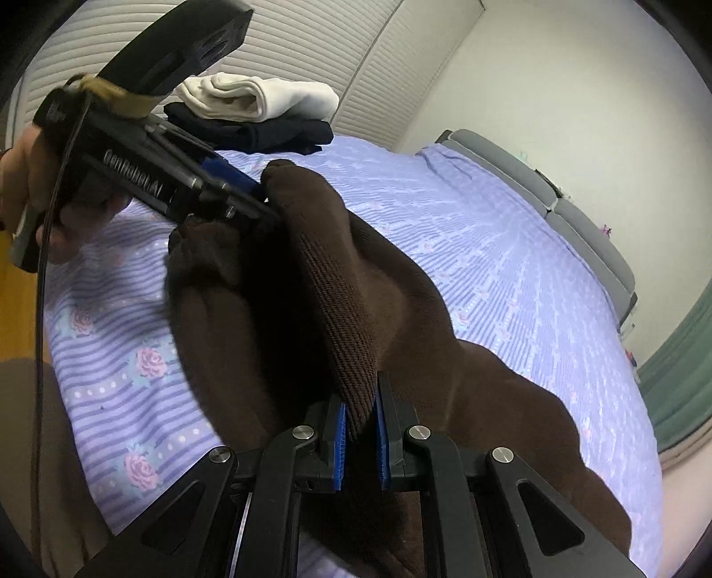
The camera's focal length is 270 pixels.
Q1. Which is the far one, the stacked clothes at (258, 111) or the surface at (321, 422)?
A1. stacked clothes at (258, 111)

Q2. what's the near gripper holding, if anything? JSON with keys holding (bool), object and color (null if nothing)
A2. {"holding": true, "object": "piece of fabric, likely a garment", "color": "dark brown"}

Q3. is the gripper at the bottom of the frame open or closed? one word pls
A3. closed

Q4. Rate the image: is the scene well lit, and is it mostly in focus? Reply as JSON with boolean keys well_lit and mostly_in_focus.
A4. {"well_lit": true, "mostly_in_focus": true}

